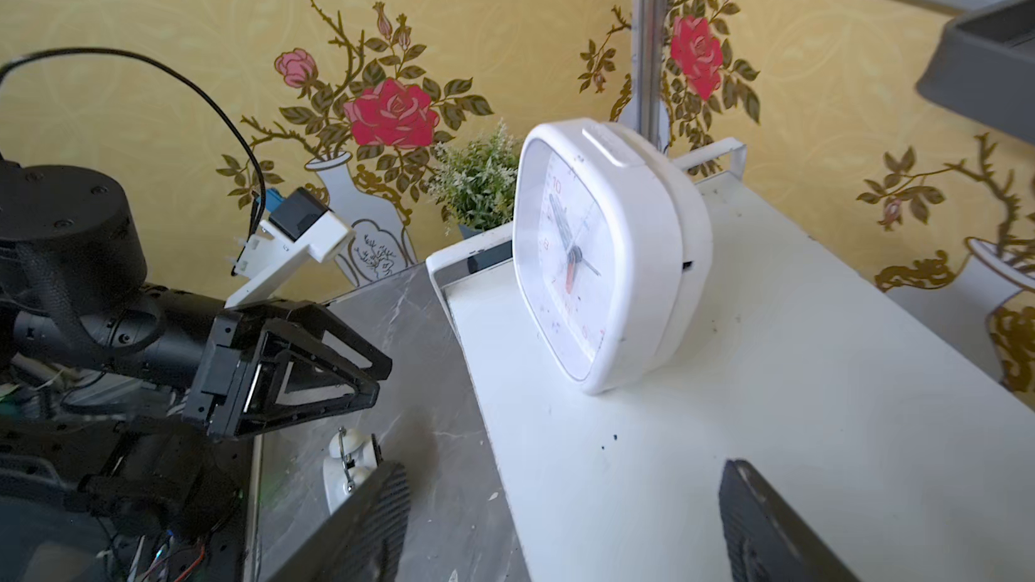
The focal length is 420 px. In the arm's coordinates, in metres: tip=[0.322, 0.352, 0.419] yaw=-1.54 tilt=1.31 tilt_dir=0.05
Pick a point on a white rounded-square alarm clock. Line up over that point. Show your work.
White rounded-square alarm clock: at (612, 253)
Going straight down, the gripper lands at: (575, 576)
Error right in the image ≈ 0.018 m
Error up in the image ≈ 0.058 m
Image right, in the arm's axes = (cos(yaw), sin(yaw)) = (cos(-1.54), sin(-1.54)) = (0.031, -1.000)
Image up, in the arm's axes = (-sin(yaw), cos(yaw)) = (1.000, 0.031)
Move = error right × image right + error up × image up = 0.018 × (0.031, -1.000) + 0.058 × (1.000, 0.031) = (0.059, -0.016) m
Target = tip + move = (0.322, 0.352) + (0.059, -0.016) = (0.381, 0.336) m
Distance to move = √(0.059² + (-0.016)²) = 0.061 m
Lined up already (within 0.02 m)? 0.061 ≥ 0.02, so no
